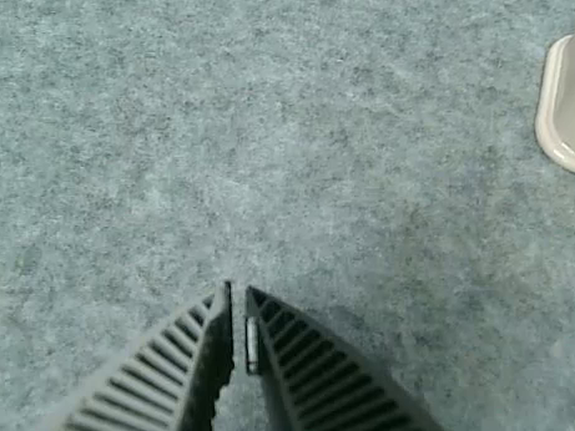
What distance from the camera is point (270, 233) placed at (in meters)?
0.173

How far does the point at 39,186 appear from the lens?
0.565ft

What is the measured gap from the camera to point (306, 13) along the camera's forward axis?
20.6 cm

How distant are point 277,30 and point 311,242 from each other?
8.1 centimetres

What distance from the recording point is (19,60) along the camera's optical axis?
0.189 meters

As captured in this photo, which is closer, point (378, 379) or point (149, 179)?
point (378, 379)

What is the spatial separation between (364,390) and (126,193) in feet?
0.357

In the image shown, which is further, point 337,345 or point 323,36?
point 323,36

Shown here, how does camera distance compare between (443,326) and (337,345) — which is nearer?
(337,345)

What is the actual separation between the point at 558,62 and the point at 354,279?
4.36 inches

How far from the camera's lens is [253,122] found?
7.32 inches

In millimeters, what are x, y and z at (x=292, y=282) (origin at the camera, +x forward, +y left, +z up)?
(168, -1, -20)

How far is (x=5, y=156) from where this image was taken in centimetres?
17.5

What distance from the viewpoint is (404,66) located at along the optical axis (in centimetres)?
19.9

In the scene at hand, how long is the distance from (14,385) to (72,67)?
0.333 feet

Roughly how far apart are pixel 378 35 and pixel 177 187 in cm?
9.2

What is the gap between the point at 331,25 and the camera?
204 millimetres

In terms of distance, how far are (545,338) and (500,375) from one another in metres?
0.018

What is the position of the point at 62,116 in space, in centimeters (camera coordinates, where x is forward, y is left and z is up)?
(18.2, 7.2, 3.2)

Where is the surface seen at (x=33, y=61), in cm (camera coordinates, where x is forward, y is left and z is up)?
(18.9, 8.5, 5.1)

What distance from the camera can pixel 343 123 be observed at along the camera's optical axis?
18.8cm
